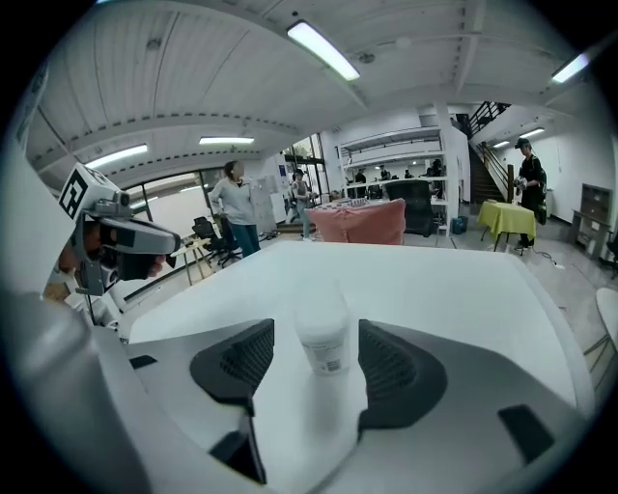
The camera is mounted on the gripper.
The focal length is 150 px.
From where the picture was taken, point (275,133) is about 3.27 metres away.
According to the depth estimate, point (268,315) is 0.24 metres from the camera.
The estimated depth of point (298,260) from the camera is 0.41 metres.
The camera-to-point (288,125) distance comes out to 3.12 metres.
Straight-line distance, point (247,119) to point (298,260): 3.66 metres.
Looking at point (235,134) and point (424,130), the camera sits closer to point (424,130).
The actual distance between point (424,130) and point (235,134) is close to 4.08 metres.
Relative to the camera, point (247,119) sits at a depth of 2.36 metres.
